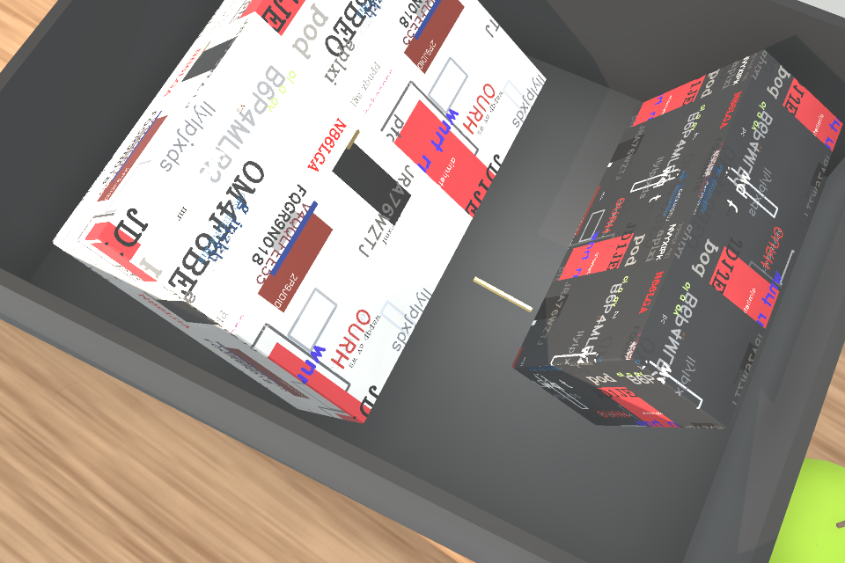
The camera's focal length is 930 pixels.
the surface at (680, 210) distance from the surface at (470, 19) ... 15 centimeters
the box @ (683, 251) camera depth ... 41 centimeters
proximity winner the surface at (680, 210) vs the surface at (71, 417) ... The surface at (680, 210)
